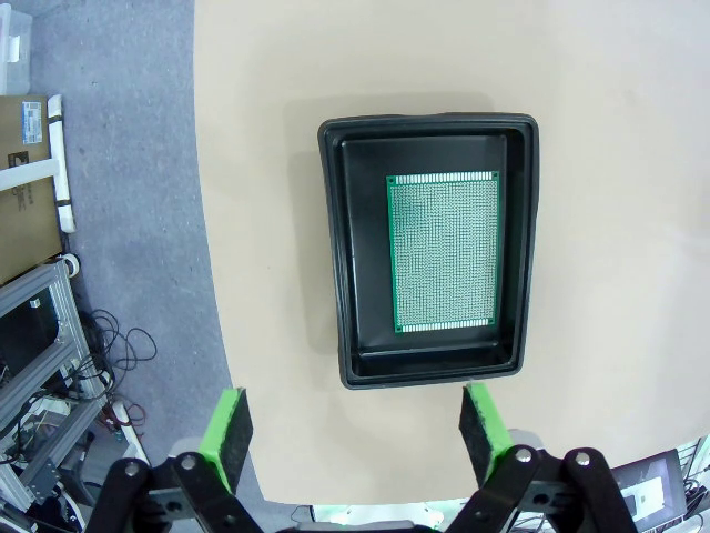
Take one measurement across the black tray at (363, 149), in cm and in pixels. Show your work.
True size ~ 13.4 cm
Opposite edges: (333, 254), (533, 242)
Apparent size = sqrt((533 - 333)**2 + (254 - 242)**2) = 200 px
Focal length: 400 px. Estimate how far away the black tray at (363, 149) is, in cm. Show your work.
Distance = focal length * true size / apparent size = 400 * 13.4 / 200 = 26.8 cm
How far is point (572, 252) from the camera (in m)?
0.281
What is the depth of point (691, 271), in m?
0.285
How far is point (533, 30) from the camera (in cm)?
22.4
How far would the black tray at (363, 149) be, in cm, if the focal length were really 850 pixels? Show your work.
Distance = focal length * true size / apparent size = 850 * 13.4 / 200 = 57.0 cm
